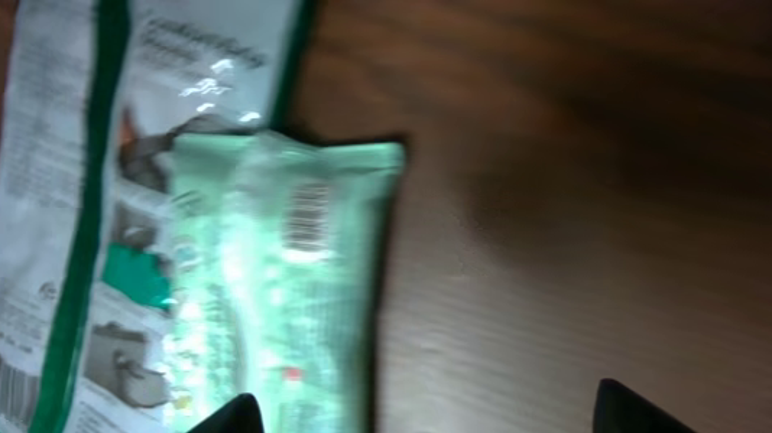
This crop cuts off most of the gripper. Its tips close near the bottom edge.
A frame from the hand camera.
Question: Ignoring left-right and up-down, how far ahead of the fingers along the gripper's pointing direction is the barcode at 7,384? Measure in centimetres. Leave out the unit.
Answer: 10.7

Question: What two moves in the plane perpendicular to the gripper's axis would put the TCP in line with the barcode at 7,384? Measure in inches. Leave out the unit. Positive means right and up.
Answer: [-7.9, -3.1]

